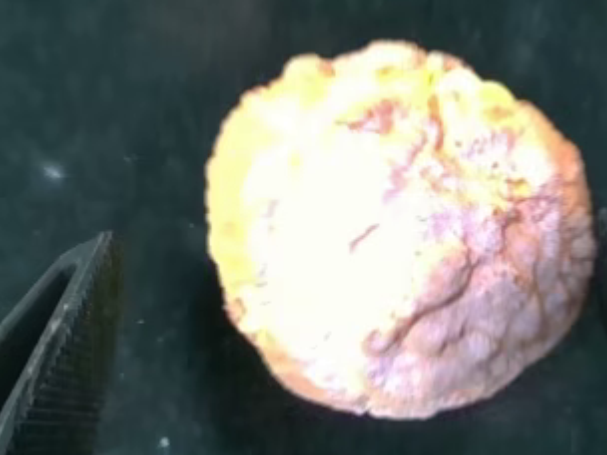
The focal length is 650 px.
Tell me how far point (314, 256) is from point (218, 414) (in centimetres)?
6.7

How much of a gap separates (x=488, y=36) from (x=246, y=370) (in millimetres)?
105

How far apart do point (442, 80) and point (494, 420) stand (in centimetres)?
8.7

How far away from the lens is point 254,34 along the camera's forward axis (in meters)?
0.164

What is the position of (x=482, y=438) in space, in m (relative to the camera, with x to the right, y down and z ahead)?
(0.045, 0.052, 0.157)

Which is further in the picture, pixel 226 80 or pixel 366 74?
pixel 226 80

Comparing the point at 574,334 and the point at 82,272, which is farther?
the point at 574,334

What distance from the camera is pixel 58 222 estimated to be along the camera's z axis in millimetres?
154

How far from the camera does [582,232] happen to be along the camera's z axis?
0.379 feet

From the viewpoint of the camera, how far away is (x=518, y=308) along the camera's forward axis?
0.357 feet

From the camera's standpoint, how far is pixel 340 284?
0.102 meters

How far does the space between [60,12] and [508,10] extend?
113 millimetres

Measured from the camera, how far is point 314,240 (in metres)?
0.103

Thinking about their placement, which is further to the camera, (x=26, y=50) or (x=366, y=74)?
(x=26, y=50)

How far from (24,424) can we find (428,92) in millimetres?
84

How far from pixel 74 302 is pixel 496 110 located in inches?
3.15

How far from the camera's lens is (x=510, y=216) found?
0.360 ft

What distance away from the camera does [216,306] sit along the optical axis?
0.509ft

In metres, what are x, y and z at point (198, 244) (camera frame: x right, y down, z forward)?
(-0.025, 0.004, 0.156)

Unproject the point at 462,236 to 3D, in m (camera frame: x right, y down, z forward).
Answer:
(0.026, 0.002, 0.104)

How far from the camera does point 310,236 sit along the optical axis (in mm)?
104
